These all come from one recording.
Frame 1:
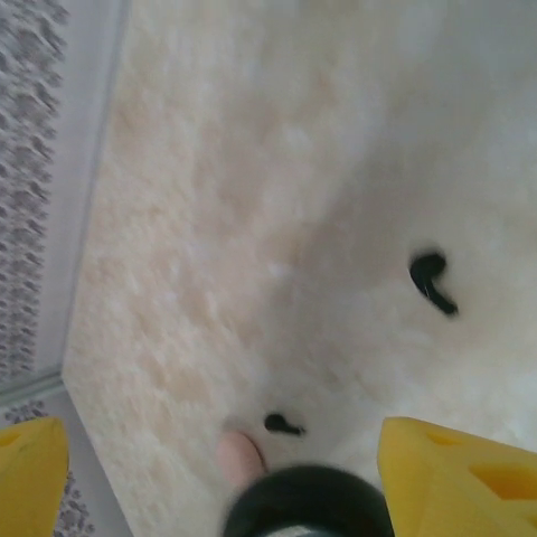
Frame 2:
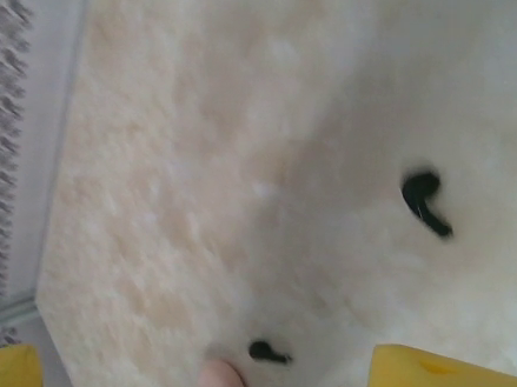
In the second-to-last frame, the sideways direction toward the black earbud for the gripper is right.
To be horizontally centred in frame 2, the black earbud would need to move left.
